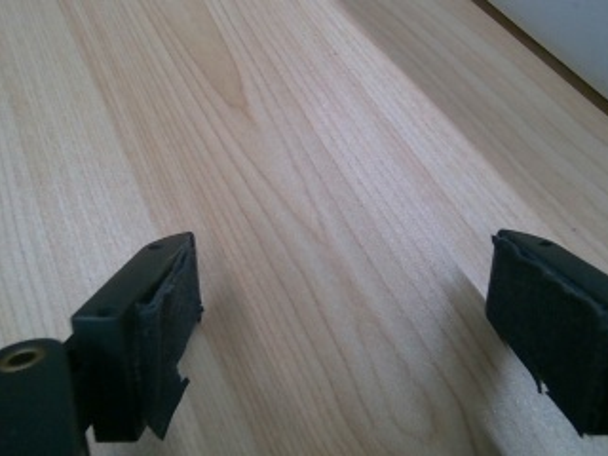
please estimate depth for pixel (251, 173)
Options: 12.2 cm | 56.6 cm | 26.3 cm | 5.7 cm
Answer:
12.2 cm
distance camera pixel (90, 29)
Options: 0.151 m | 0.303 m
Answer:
0.151 m
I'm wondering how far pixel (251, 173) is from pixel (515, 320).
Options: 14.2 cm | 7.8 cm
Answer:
7.8 cm
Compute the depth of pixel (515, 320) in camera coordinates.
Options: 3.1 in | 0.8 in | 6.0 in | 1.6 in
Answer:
3.1 in
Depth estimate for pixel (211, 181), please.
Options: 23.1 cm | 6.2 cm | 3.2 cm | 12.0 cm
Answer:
12.0 cm
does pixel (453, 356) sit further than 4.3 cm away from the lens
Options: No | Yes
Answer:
Yes
